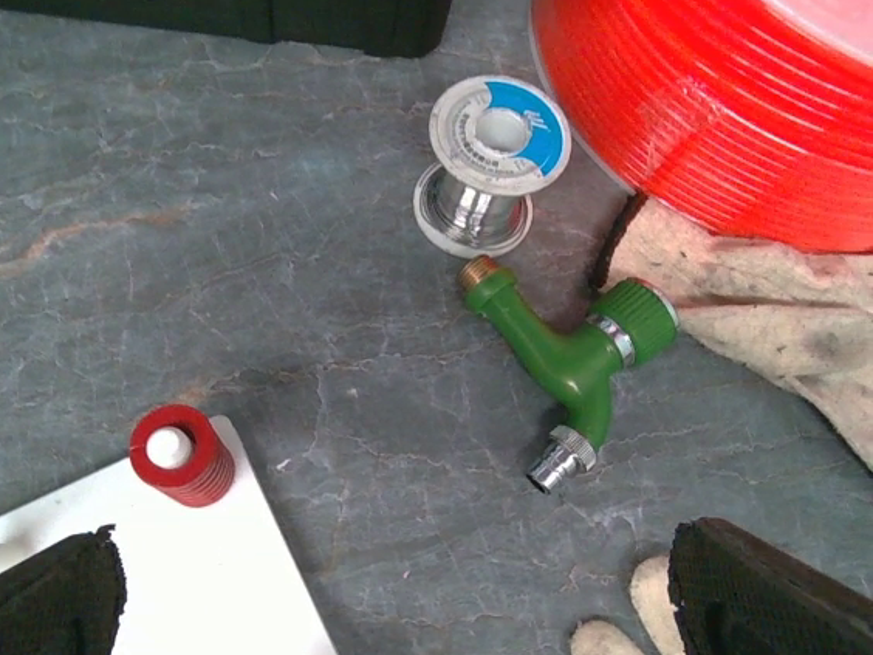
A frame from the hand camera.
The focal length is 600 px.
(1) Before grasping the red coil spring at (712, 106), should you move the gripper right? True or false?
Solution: true
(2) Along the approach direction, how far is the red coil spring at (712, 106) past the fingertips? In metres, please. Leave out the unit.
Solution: 0.221
